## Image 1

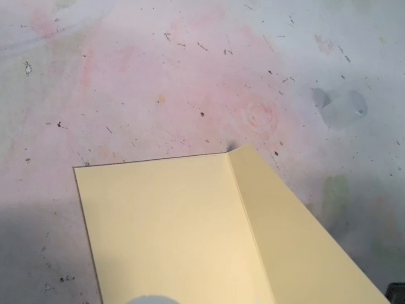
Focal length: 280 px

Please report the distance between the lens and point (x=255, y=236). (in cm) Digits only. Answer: 19.3
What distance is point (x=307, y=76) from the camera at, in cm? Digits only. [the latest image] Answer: 31.1
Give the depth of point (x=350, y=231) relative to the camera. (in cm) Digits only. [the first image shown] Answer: 25.2
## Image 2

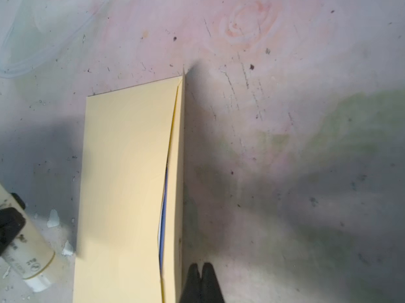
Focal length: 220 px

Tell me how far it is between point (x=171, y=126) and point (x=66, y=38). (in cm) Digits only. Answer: 18.0
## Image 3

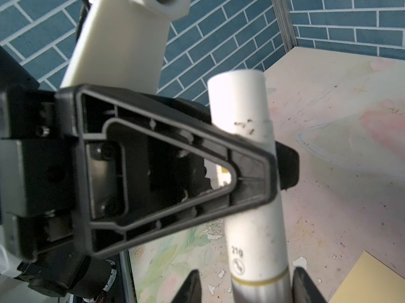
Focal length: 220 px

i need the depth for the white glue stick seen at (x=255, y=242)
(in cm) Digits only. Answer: 8.0
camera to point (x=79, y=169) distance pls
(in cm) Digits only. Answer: 10.0
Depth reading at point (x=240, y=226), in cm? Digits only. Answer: 8.1
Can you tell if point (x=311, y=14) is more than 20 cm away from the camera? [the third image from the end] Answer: Yes.
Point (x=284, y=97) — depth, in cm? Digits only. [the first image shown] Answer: 27.8
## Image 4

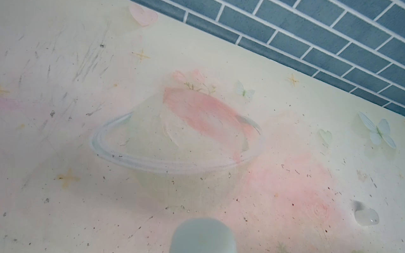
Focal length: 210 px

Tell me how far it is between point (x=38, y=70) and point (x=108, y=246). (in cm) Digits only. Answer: 24.1
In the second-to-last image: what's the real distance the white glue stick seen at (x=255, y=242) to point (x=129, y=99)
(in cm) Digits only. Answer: 6.9
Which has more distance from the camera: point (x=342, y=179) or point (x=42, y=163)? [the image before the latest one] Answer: point (x=342, y=179)
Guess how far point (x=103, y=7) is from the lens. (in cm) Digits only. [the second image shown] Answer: 21.7
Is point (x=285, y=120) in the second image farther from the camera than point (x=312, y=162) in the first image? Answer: No.
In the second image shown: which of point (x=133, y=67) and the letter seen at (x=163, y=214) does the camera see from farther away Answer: point (x=133, y=67)
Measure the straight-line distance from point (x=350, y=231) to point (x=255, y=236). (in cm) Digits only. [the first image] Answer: 10.5
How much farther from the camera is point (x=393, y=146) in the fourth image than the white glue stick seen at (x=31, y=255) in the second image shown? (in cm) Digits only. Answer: 36.1
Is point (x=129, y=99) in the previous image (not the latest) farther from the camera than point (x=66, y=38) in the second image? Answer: No.
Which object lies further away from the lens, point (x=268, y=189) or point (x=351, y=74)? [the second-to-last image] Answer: point (x=351, y=74)
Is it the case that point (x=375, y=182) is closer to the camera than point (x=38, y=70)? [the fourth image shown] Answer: No.
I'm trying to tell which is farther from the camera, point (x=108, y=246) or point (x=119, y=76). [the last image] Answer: point (x=119, y=76)
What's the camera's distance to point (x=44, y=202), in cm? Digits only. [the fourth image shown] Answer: 22.6
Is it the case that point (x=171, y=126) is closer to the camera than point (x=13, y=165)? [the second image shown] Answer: Yes.
